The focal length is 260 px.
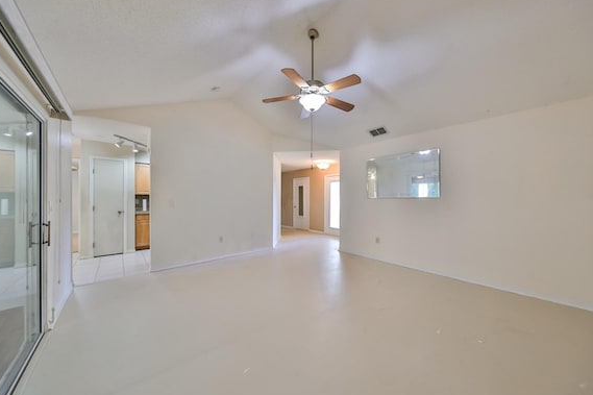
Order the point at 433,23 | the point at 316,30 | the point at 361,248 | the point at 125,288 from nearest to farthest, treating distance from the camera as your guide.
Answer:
1. the point at 433,23
2. the point at 316,30
3. the point at 125,288
4. the point at 361,248

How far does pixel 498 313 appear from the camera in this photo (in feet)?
8.71

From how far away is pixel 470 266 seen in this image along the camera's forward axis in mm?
3629

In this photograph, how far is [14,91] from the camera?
1.81 m

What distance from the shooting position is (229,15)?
2.27 m

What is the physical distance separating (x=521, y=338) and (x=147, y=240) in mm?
6676

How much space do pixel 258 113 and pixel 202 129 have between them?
1.17 m

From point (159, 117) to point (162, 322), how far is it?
330 cm

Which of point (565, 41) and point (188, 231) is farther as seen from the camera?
point (188, 231)

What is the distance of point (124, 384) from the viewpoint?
1.71 meters

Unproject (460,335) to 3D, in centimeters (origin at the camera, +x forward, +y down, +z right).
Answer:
(224, 123, 146)

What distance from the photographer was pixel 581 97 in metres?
2.70

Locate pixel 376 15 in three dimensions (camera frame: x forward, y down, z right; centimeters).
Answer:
(247, -177, 78)

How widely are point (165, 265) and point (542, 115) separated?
18.8 ft

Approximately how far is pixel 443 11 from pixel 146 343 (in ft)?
12.7

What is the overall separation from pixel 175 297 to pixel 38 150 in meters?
2.03

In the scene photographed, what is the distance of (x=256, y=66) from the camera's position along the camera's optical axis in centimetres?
353

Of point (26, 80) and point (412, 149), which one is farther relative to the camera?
point (412, 149)

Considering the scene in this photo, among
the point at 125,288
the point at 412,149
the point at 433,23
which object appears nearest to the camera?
the point at 433,23

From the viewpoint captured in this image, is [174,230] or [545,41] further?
[174,230]

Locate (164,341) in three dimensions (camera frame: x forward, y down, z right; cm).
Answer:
(220, 123, -113)

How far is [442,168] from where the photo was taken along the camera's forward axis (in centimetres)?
395

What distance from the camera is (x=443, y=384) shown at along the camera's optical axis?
1659 mm
